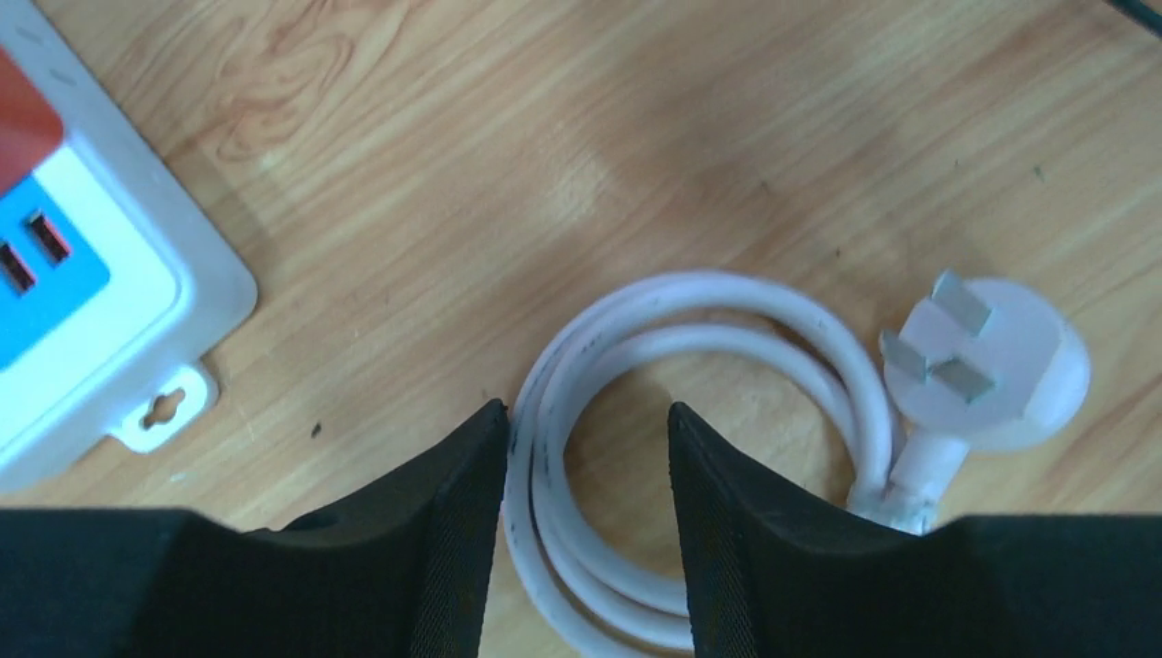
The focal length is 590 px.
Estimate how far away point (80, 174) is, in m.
0.126
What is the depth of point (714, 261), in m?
0.153
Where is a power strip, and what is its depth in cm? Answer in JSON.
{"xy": [126, 281], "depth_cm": 12.6}
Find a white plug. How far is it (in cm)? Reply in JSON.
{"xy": [985, 357], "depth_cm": 12.5}
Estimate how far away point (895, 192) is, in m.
0.151
